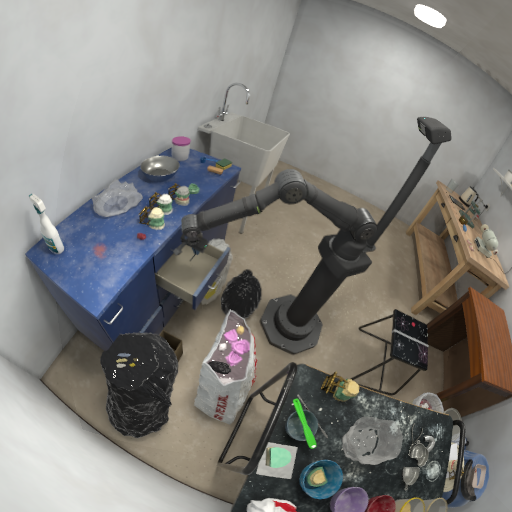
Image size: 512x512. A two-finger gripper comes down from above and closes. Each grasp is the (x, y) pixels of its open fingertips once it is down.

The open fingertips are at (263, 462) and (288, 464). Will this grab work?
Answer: Yes

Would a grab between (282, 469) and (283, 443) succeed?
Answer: Yes

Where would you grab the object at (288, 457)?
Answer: [[275, 442], [279, 469]]

